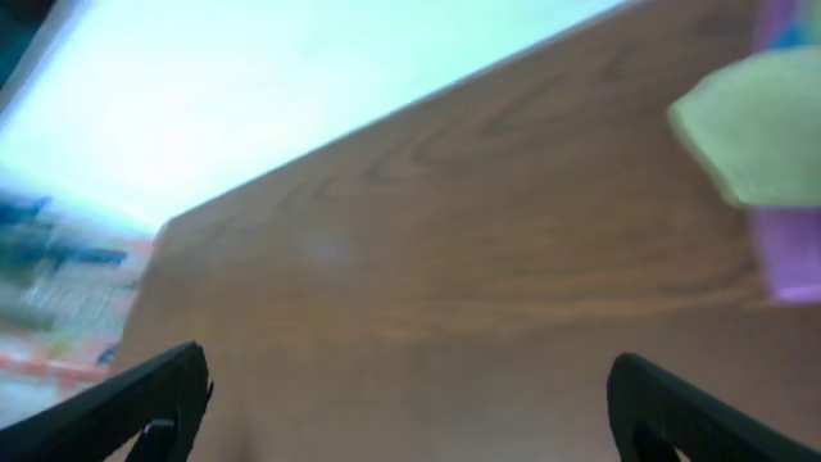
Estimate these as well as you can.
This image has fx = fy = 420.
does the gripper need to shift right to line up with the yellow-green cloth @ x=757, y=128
Yes
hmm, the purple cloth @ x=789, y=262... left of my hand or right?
Right
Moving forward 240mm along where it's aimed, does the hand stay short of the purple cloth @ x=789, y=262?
No
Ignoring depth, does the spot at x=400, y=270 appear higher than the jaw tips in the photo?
Yes
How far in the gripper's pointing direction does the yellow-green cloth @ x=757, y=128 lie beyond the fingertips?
24.5cm
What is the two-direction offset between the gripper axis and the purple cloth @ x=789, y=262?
Right 24.7cm, down 5.9cm
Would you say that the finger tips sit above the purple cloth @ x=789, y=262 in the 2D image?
No
